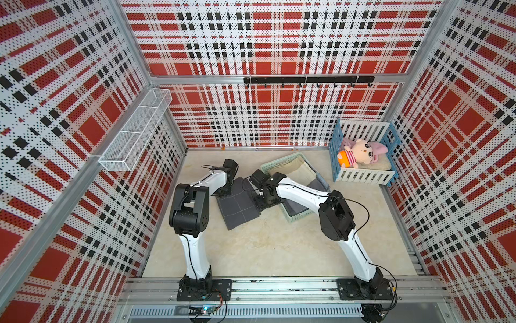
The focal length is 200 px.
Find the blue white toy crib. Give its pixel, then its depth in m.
(385, 132), 1.113 m
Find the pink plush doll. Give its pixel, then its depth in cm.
(354, 152), 98.7 cm
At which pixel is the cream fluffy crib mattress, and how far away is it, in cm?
(383, 162), 104.9 cm
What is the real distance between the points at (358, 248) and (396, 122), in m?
0.762
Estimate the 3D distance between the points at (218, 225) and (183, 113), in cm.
63.8
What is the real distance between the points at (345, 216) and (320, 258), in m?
0.341
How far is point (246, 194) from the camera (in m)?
1.008
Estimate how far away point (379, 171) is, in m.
1.004
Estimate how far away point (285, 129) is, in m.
1.204
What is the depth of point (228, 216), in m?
0.921
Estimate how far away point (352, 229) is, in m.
0.602
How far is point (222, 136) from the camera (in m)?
1.240
